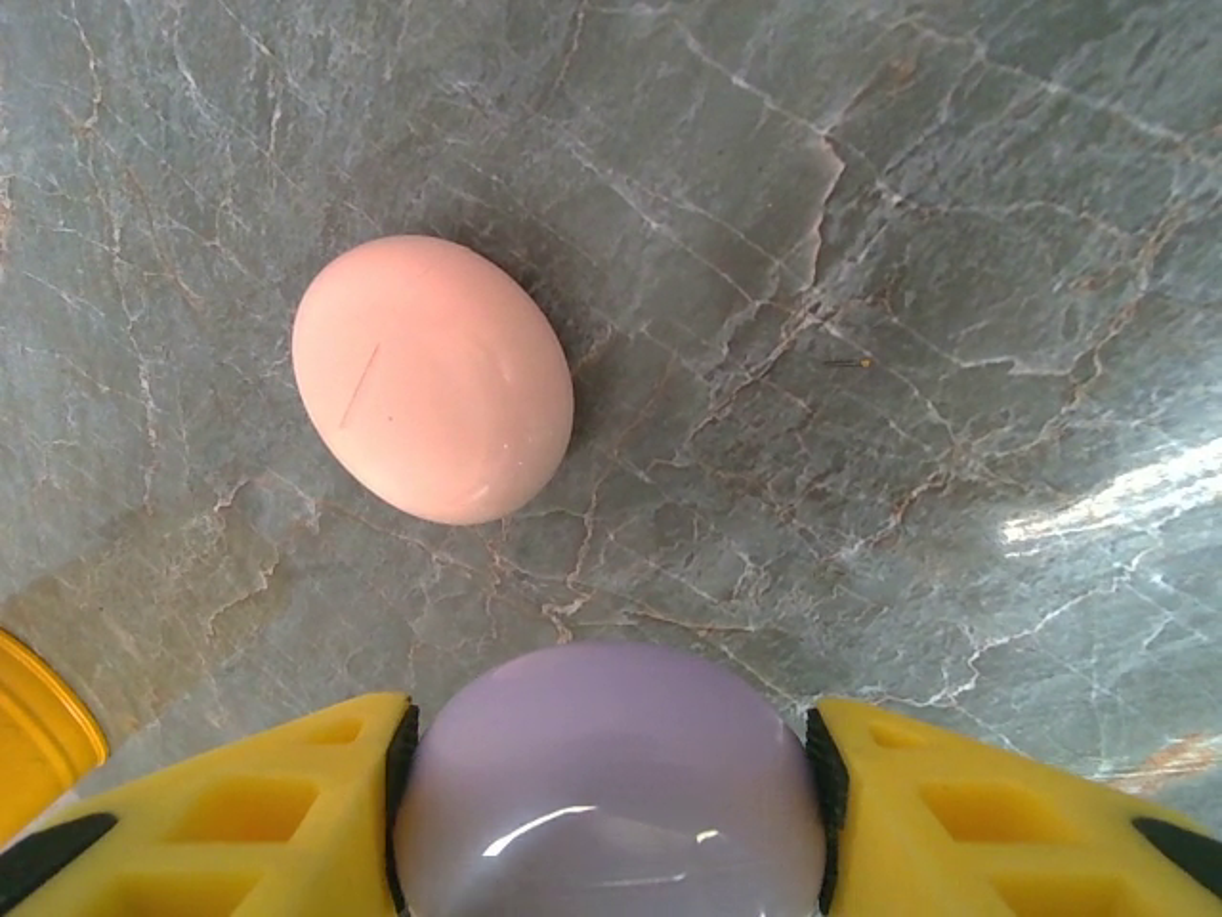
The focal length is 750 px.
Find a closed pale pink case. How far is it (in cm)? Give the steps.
Pixel: (432, 379)
Edges: (323, 268), (543, 488)
Span in pixels = √((543 - 323)² + (488 - 268)²) = 311 px
True span ≈ 4.8 cm
Depth = focal length · true span / span in pixels = 750 · 4.8 / 311 = 11.6 cm
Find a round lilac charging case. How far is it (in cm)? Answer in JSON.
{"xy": [611, 803], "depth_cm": 7.4}
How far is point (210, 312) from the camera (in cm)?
15.8
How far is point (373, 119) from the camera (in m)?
0.12
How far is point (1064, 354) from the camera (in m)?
0.09
